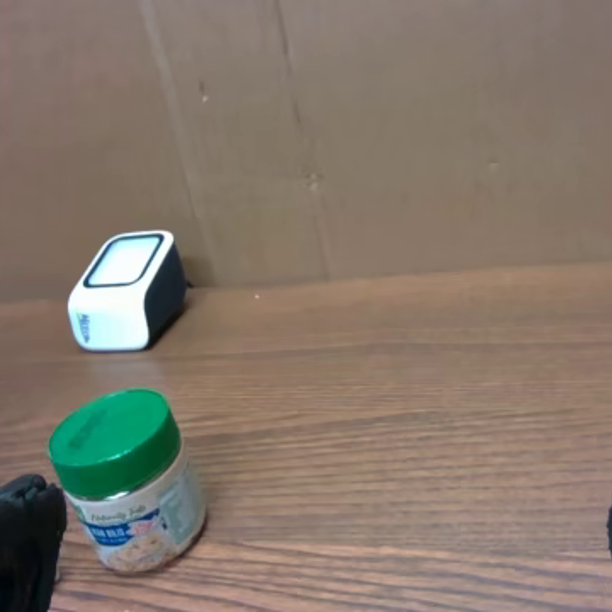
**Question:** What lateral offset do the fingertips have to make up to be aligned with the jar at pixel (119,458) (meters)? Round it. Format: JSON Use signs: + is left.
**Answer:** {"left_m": 0.12}

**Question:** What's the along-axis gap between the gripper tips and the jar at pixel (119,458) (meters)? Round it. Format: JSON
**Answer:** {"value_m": 0.15}

